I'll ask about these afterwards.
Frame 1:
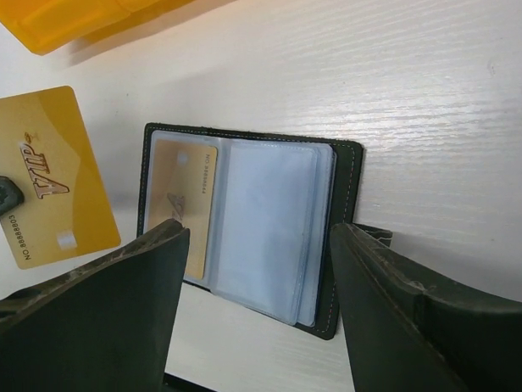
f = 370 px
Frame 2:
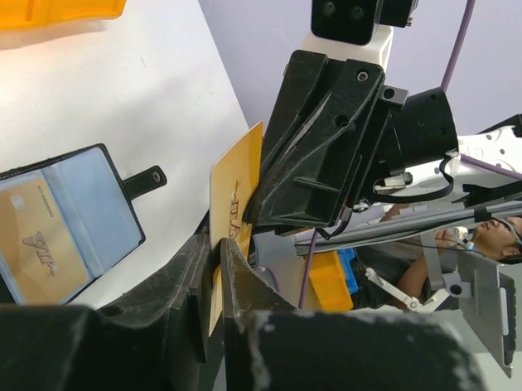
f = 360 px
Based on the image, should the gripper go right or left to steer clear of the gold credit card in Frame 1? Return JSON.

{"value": "right"}

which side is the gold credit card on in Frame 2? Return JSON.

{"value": "left"}

